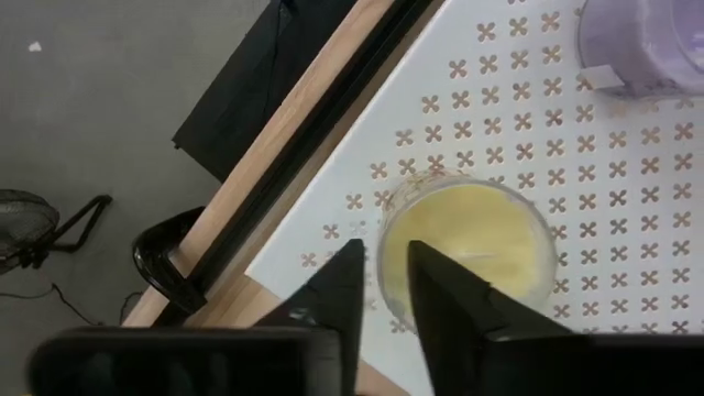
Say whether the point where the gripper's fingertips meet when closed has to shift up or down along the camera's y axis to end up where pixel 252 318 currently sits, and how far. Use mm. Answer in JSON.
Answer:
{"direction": "down", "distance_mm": 90}

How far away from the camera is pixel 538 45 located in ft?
0.430

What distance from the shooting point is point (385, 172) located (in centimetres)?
14.4

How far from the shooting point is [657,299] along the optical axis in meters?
0.142

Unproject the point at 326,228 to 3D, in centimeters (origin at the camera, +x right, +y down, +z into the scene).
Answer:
(-1.2, 1.1, 15.0)

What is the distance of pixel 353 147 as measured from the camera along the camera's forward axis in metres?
0.143

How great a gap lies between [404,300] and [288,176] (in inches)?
8.46

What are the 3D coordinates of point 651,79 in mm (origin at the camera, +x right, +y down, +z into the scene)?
(86, -35, 102)

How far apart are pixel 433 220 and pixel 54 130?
1.582 meters

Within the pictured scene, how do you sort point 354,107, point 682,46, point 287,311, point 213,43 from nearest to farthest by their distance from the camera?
1. point 287,311
2. point 682,46
3. point 354,107
4. point 213,43

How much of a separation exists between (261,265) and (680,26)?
0.155m

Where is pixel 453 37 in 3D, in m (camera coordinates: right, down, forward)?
(0.037, -0.061, 0.133)

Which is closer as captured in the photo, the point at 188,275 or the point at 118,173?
the point at 188,275

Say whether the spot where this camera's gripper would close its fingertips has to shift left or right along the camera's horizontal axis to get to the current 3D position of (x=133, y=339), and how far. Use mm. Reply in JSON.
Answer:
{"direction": "left", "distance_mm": 32}

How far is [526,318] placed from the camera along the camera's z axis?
6.1 centimetres

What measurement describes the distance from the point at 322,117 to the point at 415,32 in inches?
3.82

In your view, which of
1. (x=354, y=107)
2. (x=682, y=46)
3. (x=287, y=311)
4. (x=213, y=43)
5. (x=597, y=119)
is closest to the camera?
(x=287, y=311)

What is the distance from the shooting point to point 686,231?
13.6 centimetres

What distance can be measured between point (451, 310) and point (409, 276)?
0.029 metres

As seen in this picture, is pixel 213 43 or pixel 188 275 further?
pixel 213 43

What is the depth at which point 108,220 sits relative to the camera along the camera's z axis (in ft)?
4.179

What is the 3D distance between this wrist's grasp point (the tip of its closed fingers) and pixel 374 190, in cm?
4.3

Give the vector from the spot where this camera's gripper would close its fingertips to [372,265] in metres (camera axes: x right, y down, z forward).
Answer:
(-0.003, 0.008, 0.042)

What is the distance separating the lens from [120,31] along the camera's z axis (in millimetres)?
1155

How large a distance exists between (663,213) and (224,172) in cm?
66.1

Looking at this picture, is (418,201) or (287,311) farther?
(418,201)

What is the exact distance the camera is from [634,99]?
12.1cm
